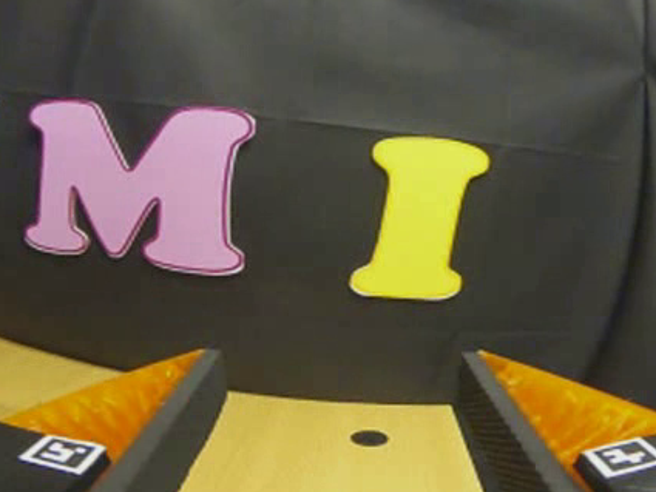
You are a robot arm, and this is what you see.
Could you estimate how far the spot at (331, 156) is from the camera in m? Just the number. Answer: 0.651
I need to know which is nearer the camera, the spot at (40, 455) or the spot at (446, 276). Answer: spot at (40, 455)
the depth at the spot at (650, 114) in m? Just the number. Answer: 0.617
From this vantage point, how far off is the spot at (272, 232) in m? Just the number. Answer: 0.681
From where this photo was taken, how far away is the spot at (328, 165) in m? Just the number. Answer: 0.655
